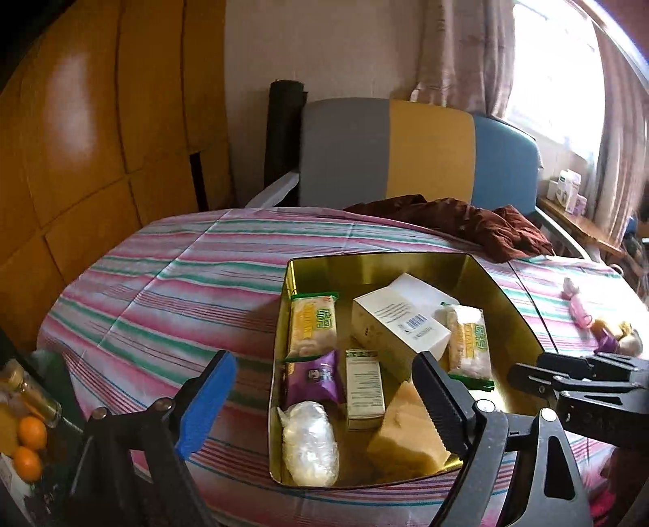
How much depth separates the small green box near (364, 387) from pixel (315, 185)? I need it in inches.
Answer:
32.2 inches
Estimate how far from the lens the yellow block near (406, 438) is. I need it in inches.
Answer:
6.0 inches
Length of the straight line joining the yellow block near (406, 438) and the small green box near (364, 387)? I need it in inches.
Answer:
2.3 inches
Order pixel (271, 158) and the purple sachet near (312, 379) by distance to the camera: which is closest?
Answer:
the purple sachet near (312, 379)
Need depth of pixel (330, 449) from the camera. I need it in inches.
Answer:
6.3 inches
